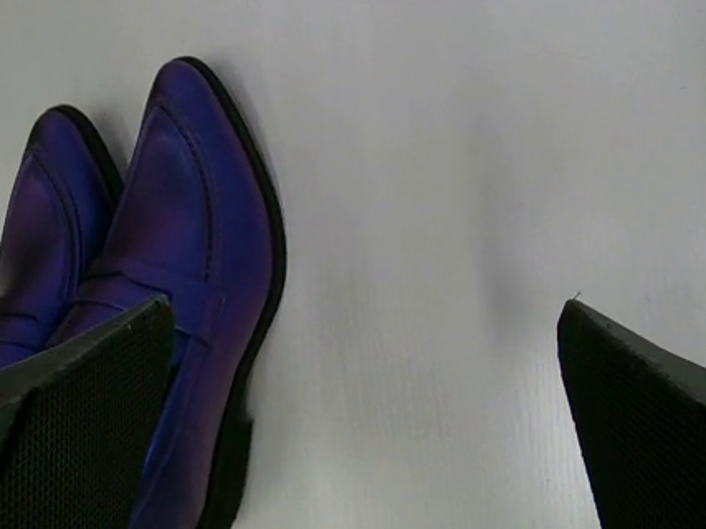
The point at (333, 389) — depth? about 38.6 cm
what depth is the point at (620, 60) at about 31.6 cm
Distance of the point at (642, 71) from the lens? about 31.2 cm
What is the depth value of the point at (607, 359)? about 11.0 cm
what is distance of the point at (680, 7) to the camera about 30.4 cm
What depth does the camera see the point at (19, 154) at? about 49.4 cm
distance from camera to the point at (308, 470)? about 39.4 cm
